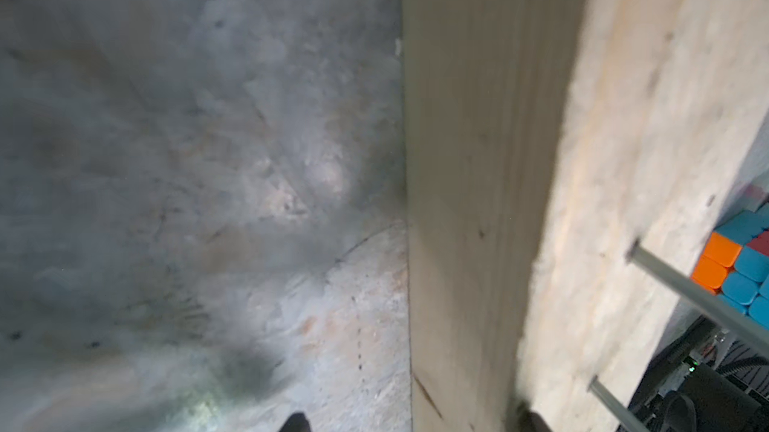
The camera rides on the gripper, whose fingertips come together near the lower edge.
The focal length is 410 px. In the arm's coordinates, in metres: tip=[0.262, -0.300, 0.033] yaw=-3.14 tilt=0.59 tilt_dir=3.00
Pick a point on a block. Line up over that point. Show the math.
Block: at (740, 289)
Spot straight below the gripper: (362, 351)
Offset right in the image ≈ 0.257 m
Offset up in the image ≈ -0.092 m, ignoring height (the point only appears above the landing spot because of the viewpoint)
Image right, in the arm's axes = (cos(yaw), sin(yaw)) = (cos(-3.14), sin(-3.14)) = (-1.000, -0.002)
Image up, in the arm's axes = (-sin(yaw), cos(yaw)) = (0.002, -1.000)
Move = offset right × image right + offset up × image up = 0.257 × (-1.000, -0.002) + (-0.092) × (0.002, -1.000) = (-0.257, 0.091) m
Target = tip + move = (0.262, -0.300) + (-0.257, 0.091) = (0.005, -0.209) m
Distance to move = √((-0.257)² + 0.091²) = 0.273 m
Lined up before the move (within 0.02 m)? 0.273 ≥ 0.02, so no
